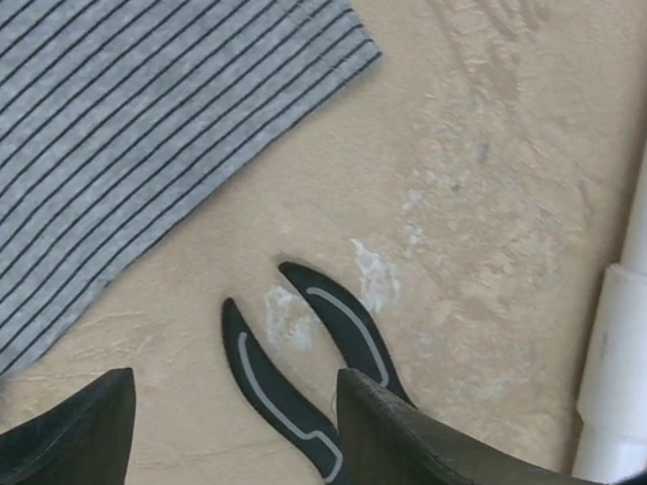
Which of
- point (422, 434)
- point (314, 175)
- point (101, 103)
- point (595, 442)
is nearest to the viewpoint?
point (422, 434)

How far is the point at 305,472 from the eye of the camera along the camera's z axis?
0.26 metres

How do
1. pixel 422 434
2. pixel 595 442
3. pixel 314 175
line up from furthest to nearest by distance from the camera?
pixel 595 442 > pixel 314 175 > pixel 422 434

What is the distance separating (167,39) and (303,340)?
4.95 inches

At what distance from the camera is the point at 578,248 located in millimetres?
263

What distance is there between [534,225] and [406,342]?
7.1 cm

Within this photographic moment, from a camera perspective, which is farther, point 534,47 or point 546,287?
point 546,287

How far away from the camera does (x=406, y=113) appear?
226mm

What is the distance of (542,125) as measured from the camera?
0.24 metres

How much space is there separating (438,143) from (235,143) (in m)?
0.08

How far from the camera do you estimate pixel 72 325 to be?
0.21 m

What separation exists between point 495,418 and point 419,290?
0.07m

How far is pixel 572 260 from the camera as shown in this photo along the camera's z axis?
0.26 m

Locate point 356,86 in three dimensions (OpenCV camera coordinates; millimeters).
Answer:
(11, -57, 218)

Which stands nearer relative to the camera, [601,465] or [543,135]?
[543,135]

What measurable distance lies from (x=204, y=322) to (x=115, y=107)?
0.09 m

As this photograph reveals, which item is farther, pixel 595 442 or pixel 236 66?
pixel 595 442

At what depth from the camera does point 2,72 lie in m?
0.18

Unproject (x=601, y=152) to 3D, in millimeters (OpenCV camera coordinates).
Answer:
(112, -37, 254)

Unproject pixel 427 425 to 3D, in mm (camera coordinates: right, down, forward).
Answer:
(18, 32, 105)

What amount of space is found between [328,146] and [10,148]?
0.11m

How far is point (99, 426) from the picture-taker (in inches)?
4.07

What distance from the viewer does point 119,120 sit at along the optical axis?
19.6cm
